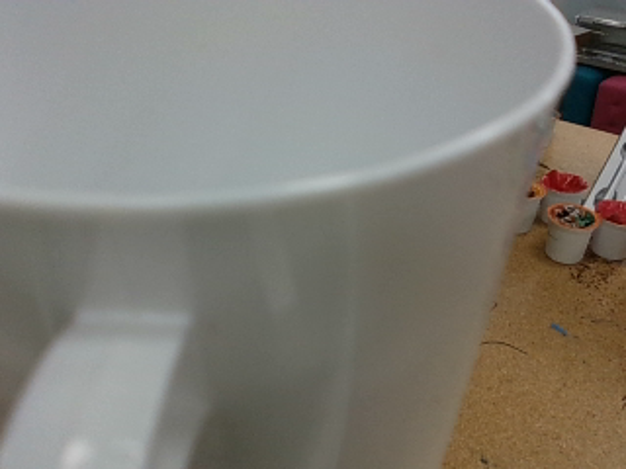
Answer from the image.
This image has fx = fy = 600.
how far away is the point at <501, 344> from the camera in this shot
19.1 inches.
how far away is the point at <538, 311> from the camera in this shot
About 20.5 inches.
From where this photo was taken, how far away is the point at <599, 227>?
It's 22.7 inches away.
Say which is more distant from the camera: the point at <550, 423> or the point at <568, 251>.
The point at <568, 251>, by depth.
